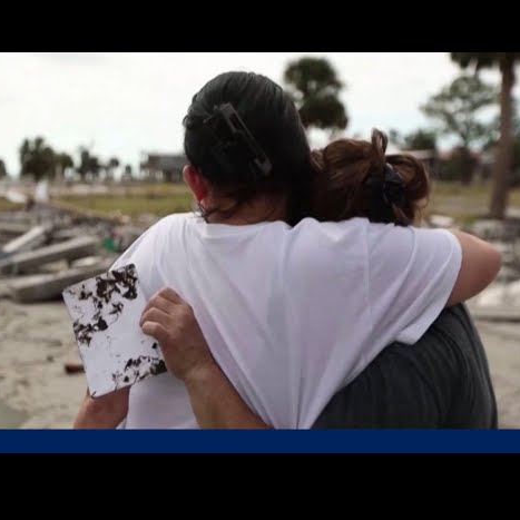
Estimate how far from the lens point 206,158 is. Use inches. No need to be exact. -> Approx. 73 inches.
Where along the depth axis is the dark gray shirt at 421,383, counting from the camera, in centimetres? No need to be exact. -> Approx. 182 centimetres.
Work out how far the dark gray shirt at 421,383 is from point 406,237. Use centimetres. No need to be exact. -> Approx. 23 centimetres.
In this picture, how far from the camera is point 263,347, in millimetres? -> Approx. 1830 millimetres.
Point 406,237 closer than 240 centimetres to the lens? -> Yes.
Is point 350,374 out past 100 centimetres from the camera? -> Yes.
